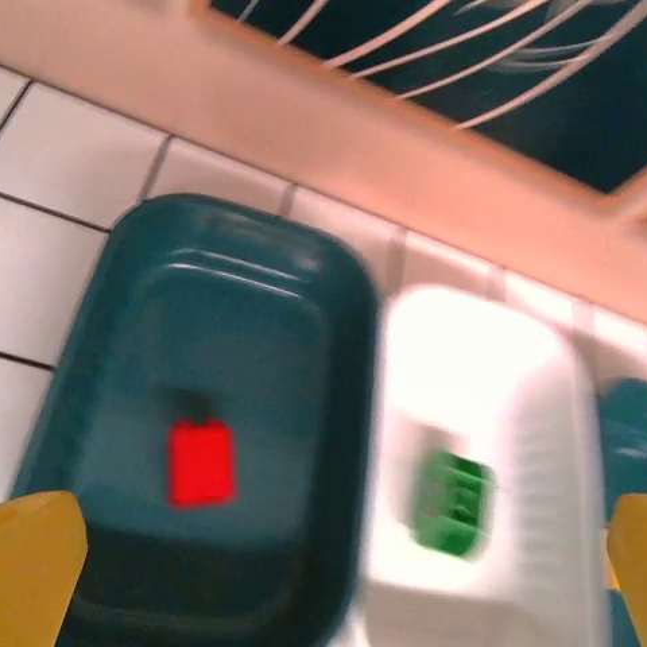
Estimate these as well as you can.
1. If this image were split down the middle into two tiles, which tile would hold the small green brick at <453, 498>, left or right?
right
2. If only the left half of the picture were kept, would the small green brick at <453, 498> be cropped out?
yes
